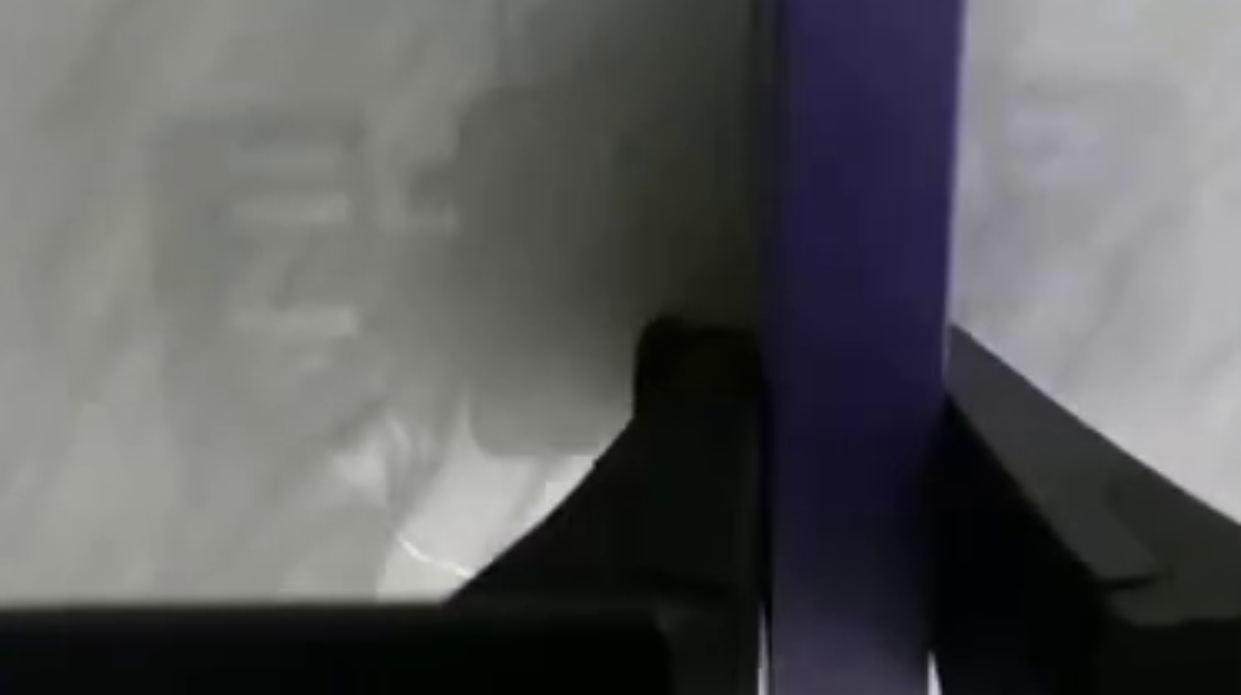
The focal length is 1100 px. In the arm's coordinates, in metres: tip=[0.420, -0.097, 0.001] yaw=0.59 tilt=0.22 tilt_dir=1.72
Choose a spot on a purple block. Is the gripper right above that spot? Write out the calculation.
Purple block: pixel (870, 204)
Where the gripper would land: (810, 393)
Error right in the image ≈ -0.002 m
Error up in the image ≈ 0.023 m
Image right, in the arm's axes = (cos(yaw), sin(yaw)) = (cos(0.59), sin(0.59)) = (0.831, 0.556)
Image up, in the arm's axes = (-sin(yaw), cos(yaw)) = (-0.556, 0.831)
Move = error right * image right + error up * image up = -0.002 * (0.831, 0.556) + 0.023 * (-0.556, 0.831) = (-0.014, 0.018) m
Target = tip + move = (0.420, -0.097) + (-0.014, 0.018) = (0.406, -0.079) m
Length of the move = sqrt((-0.014)^2 + 0.018^2) = 0.023 m
Lined up (within 0.02 m)? 0.023 >= 0.02, so no
